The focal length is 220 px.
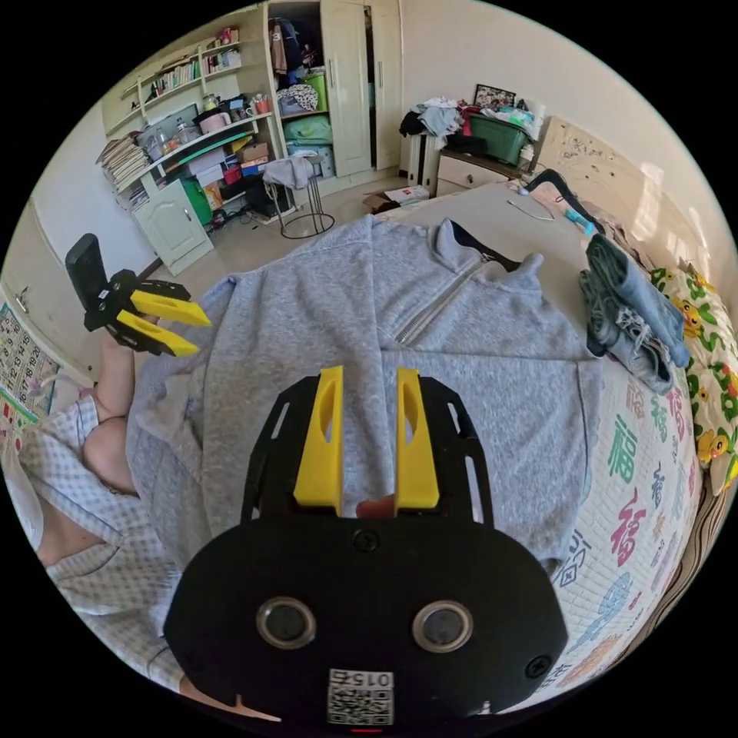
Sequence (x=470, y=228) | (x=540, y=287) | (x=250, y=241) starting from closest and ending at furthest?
(x=540, y=287)
(x=470, y=228)
(x=250, y=241)

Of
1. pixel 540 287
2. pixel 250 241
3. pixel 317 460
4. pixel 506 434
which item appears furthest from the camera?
pixel 250 241

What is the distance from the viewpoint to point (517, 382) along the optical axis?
22.7 cm

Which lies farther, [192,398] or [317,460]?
[192,398]

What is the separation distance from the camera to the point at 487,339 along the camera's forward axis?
10.11 inches

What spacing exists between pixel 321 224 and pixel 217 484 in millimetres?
1713

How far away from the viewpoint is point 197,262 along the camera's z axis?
1.35 metres

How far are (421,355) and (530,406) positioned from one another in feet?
0.49

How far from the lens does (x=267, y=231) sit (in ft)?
4.62

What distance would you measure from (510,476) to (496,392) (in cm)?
9.5

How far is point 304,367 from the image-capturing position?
0.762ft

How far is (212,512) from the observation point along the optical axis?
0.500 ft

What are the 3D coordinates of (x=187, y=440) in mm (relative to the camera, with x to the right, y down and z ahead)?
(-195, 73, 179)

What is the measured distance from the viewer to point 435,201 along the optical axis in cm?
51.1

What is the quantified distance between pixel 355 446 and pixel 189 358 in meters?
0.28

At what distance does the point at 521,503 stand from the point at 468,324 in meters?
0.23

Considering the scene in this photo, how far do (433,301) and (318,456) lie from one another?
0.901ft

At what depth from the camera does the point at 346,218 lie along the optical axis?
1397 millimetres

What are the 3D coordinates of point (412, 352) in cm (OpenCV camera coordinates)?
(5.3, -2.3, 24.3)

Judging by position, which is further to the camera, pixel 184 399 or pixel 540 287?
pixel 540 287

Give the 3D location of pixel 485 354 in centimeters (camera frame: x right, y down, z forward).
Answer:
(14.9, -2.3, 24.6)

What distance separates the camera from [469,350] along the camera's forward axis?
0.25 meters

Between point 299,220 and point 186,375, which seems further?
point 299,220
